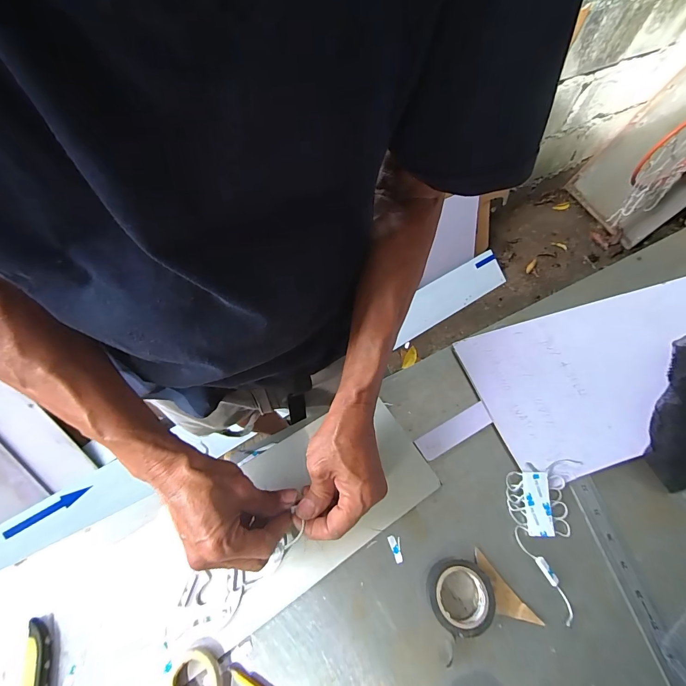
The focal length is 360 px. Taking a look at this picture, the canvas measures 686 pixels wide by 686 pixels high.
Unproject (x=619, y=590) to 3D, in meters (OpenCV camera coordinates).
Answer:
(0.279, 0.250, 0.360)

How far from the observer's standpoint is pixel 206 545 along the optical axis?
0.281 m

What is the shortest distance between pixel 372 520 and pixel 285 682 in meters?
0.152

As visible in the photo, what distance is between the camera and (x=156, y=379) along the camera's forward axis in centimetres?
33.8

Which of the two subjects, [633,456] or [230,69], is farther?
[633,456]

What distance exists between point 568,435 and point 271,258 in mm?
395

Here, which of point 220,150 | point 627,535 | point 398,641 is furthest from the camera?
point 627,535

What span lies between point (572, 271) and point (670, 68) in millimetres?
830

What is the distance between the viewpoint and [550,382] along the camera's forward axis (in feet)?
1.517

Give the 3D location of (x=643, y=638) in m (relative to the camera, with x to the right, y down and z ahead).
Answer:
(0.288, 0.283, 0.342)

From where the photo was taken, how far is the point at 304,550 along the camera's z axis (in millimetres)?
362

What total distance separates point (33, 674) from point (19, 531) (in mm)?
924

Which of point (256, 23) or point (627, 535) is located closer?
point (256, 23)

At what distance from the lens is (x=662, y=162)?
4.296 ft

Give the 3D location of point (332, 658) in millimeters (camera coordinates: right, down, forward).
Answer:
(-10, 289, 327)

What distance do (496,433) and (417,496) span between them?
12.6 cm

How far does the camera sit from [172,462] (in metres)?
0.295

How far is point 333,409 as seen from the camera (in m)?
0.340

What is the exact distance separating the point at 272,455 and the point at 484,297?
4.309 ft

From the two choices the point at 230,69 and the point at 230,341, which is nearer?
the point at 230,69

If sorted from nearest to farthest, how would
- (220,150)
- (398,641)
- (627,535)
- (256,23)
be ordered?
(256,23) → (220,150) → (398,641) → (627,535)

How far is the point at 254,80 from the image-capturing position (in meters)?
0.177

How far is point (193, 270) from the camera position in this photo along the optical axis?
239 millimetres
